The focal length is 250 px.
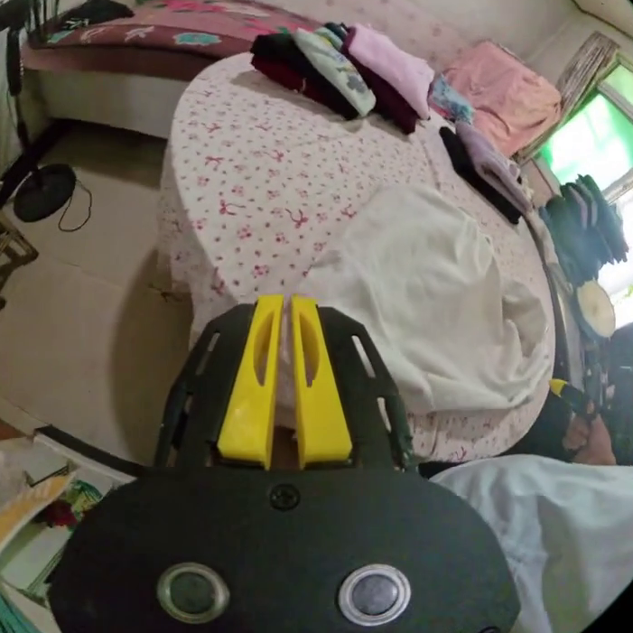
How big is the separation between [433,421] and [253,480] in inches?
12.76

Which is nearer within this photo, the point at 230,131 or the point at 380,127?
the point at 230,131

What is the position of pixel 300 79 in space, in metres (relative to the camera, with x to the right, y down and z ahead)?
(-0.018, -0.488, 0.382)

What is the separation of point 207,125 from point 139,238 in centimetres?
86.5

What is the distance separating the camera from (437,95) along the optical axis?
49.70 inches

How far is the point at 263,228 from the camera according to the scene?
280 millimetres

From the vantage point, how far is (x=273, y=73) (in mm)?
375

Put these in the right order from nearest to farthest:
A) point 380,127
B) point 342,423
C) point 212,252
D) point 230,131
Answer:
point 342,423 → point 212,252 → point 230,131 → point 380,127

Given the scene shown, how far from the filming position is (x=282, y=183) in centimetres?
31.5

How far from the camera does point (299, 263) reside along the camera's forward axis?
0.942 feet

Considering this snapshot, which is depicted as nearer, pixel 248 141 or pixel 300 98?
pixel 248 141

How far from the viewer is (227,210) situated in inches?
10.51

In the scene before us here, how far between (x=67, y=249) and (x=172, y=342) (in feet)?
2.150

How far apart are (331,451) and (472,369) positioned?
391mm

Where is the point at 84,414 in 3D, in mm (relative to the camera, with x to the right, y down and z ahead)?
(-845, 392, 649)

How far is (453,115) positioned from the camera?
4.053ft

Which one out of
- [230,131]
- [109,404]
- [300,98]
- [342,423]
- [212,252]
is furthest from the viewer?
[109,404]

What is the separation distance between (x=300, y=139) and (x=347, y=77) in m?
0.207

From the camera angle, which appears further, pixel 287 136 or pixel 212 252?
pixel 287 136

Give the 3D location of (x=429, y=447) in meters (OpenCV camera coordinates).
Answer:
(0.149, 0.170, 0.292)

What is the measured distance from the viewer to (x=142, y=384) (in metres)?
0.793

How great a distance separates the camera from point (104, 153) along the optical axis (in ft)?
2.866

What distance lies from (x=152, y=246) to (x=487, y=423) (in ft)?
4.093
